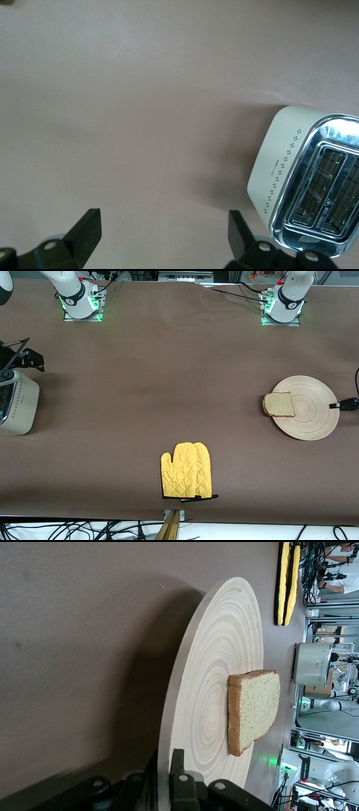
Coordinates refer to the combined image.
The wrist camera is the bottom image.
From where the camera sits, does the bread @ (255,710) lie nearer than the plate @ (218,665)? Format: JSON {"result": false}
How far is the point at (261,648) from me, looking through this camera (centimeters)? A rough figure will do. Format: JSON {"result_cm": 33}
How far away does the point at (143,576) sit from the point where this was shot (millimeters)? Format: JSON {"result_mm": 161}
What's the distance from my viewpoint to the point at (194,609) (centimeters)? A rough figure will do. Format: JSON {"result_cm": 23}
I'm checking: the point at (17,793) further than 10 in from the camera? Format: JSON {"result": false}
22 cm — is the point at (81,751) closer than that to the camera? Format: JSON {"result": true}
